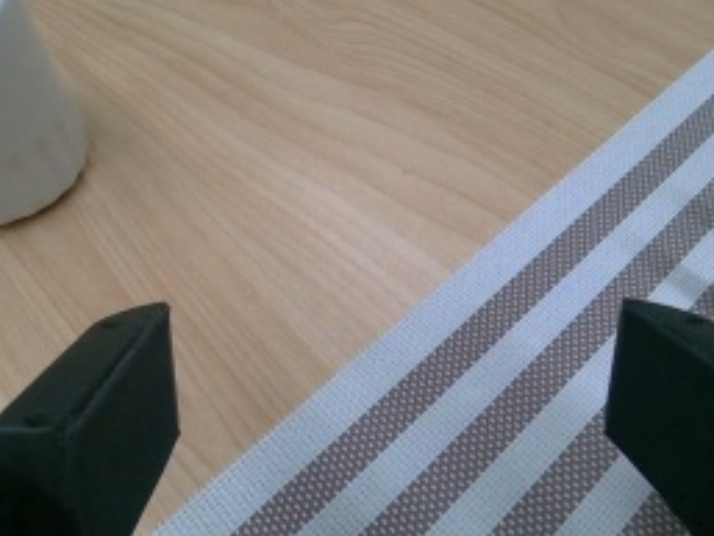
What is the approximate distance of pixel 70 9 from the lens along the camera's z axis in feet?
0.932

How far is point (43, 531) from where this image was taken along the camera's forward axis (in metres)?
0.062

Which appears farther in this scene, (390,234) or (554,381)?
(390,234)

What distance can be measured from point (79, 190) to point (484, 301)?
0.494ft

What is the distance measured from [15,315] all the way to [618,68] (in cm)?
24.7

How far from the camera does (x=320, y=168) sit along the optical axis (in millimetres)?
225

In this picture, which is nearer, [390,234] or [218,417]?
[218,417]

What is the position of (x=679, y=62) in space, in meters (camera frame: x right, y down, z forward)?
(0.134, -0.085, 0.257)

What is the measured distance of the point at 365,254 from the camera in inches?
7.99

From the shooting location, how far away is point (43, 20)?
0.280 m

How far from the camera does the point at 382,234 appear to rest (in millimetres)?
207

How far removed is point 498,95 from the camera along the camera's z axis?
0.807 ft

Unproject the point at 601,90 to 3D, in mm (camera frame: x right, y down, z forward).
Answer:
(98, -71, 247)

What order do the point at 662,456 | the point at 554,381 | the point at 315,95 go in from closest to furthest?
the point at 662,456 < the point at 554,381 < the point at 315,95

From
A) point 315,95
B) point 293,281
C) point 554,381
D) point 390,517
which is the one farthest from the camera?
point 315,95

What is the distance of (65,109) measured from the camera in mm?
206

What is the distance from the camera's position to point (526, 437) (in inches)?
6.56

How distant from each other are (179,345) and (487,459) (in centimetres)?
9.7

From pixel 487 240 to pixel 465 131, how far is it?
5.2cm

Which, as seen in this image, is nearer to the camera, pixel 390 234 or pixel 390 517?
pixel 390 517

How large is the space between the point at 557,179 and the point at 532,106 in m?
0.038

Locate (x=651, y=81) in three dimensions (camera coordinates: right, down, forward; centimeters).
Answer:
(11.9, -7.5, 25.0)

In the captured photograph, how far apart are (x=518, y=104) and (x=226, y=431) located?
16.7 cm
